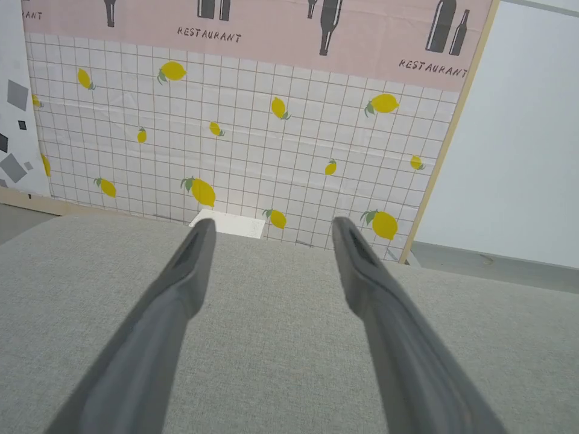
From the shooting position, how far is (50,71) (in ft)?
2.694

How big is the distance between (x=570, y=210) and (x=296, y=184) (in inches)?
39.80

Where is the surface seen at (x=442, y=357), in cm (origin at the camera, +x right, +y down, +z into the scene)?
(3.8, 3.5, 7.7)

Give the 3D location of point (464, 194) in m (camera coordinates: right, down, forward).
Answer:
(0.627, -0.083, 1.117)

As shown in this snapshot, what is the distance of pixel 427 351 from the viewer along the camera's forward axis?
8.0 centimetres

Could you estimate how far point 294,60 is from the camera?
790 millimetres

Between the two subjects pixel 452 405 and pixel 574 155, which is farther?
pixel 574 155

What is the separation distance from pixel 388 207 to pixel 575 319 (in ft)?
1.880

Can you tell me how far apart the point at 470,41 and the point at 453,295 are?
27.06 inches

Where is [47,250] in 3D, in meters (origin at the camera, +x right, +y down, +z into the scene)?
(-0.319, 0.045, 0.361)

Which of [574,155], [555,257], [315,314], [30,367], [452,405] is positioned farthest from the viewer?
[555,257]

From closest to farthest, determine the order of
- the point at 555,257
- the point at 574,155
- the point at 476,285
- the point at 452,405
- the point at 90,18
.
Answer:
the point at 452,405
the point at 476,285
the point at 90,18
the point at 574,155
the point at 555,257

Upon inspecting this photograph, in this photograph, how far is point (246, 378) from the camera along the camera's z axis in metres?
0.251

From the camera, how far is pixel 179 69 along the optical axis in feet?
2.651

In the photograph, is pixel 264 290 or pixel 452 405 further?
pixel 264 290

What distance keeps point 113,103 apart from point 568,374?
1.117 metres

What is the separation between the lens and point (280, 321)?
0.316m

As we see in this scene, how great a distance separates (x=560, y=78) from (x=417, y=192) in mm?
583

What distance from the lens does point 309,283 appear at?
386 millimetres

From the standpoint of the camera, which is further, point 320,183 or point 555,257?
point 555,257

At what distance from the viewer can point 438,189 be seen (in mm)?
1108

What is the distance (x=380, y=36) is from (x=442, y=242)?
79.9cm

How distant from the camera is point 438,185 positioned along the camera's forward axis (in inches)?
43.38
